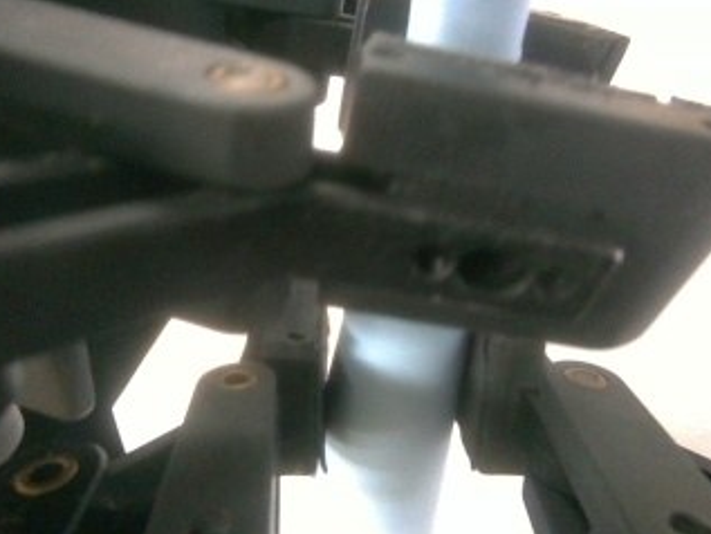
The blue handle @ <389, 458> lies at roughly 8.4 cm from the camera.
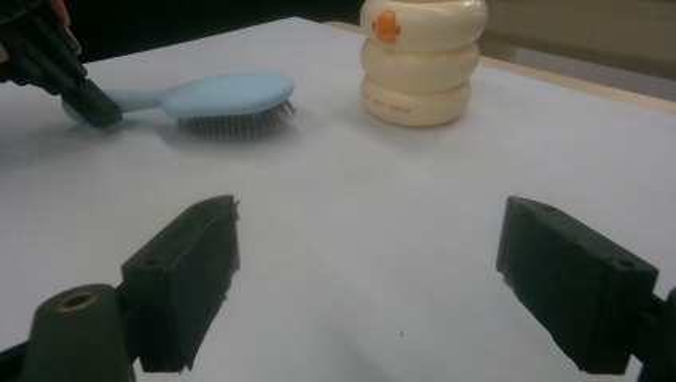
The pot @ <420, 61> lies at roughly 27.1 cm from the camera.
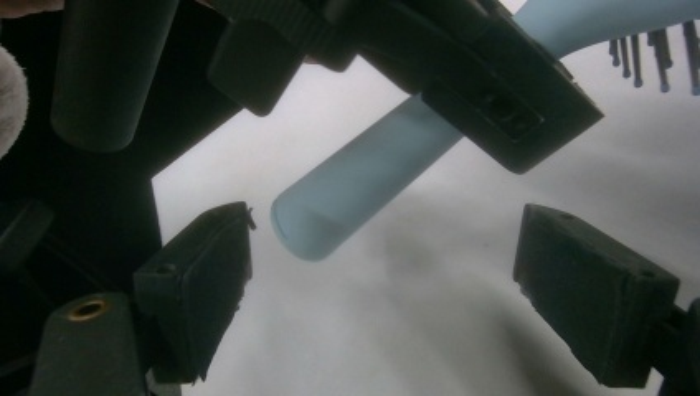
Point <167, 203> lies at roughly 31.5 cm from the camera.
